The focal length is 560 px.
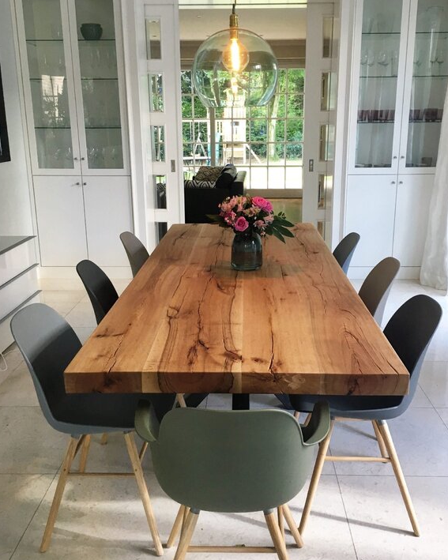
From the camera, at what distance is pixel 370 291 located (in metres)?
2.69

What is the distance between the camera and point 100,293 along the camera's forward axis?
8.83 ft

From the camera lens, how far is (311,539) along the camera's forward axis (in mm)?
2032

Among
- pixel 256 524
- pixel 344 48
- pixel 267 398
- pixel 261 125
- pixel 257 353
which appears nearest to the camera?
pixel 257 353

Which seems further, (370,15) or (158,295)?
(370,15)

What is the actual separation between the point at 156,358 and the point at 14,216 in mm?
3548

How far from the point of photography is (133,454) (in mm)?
1975

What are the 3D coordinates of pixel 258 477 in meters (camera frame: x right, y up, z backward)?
(0.09, -0.50, -1.44)

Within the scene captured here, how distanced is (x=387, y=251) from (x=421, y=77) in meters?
1.53

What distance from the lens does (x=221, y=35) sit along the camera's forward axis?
251 centimetres

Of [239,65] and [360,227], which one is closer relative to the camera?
[239,65]

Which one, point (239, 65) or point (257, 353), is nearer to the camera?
point (257, 353)

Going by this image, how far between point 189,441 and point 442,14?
4539 millimetres

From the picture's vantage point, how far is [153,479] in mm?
2374

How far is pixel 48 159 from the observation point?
506 centimetres

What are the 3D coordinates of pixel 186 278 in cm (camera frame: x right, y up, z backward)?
(-17, 1, -251)

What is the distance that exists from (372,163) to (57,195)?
283 centimetres

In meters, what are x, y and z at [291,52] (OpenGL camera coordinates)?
(1.20, 4.07, -10.02)

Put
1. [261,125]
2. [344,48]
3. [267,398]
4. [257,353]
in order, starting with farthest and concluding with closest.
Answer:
[261,125] → [344,48] → [267,398] → [257,353]

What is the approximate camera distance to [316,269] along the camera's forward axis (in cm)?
267

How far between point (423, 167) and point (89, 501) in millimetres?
3944

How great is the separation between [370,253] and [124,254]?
2.27m

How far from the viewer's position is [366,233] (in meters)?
5.05
